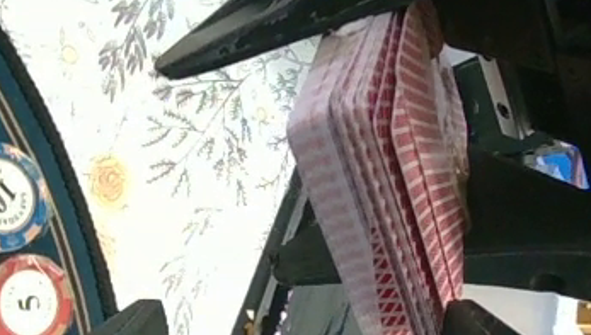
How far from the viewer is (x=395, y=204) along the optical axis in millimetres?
136

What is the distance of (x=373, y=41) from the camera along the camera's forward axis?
147mm

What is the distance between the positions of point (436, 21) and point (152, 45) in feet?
0.80

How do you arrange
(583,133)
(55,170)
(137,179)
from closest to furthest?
(583,133)
(55,170)
(137,179)

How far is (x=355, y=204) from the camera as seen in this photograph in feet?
0.44

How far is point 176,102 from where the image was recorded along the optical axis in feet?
1.35

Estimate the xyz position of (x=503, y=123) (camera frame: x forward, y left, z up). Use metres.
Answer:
(0.228, -0.065, 0.014)

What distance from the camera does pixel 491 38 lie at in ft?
0.63

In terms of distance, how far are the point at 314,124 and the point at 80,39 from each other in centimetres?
26.5

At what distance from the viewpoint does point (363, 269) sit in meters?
0.14

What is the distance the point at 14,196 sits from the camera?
0.907ft

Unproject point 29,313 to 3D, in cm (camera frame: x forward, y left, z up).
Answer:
(29.0, 10.5, -5.8)

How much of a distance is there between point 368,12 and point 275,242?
320mm

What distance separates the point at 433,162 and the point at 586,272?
1.94 inches

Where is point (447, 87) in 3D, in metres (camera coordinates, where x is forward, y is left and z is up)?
(0.195, -0.040, 0.021)

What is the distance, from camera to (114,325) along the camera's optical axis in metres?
0.12

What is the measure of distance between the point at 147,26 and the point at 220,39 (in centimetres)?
24.3

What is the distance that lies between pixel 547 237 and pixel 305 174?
75mm

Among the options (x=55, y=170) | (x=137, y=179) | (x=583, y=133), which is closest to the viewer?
(x=583, y=133)

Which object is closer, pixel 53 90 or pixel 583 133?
pixel 583 133

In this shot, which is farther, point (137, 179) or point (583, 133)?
point (137, 179)

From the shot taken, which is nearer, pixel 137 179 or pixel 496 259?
pixel 496 259

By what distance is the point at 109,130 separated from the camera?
0.37 meters
